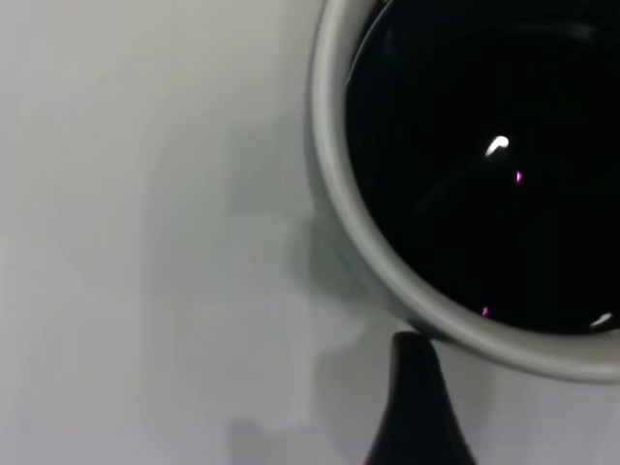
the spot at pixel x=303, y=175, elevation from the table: 0.0 cm
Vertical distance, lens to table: 19.0 cm
